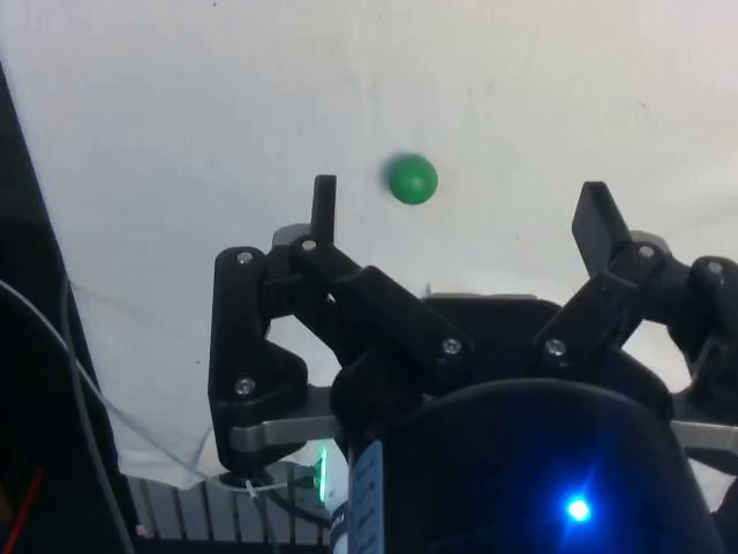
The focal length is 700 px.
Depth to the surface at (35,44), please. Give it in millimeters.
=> 570 millimetres.
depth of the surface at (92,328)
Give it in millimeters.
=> 769 millimetres.
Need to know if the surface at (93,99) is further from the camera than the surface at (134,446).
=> No.
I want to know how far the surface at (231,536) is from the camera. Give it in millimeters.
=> 1034 millimetres.
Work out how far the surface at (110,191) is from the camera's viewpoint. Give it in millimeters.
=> 657 millimetres.
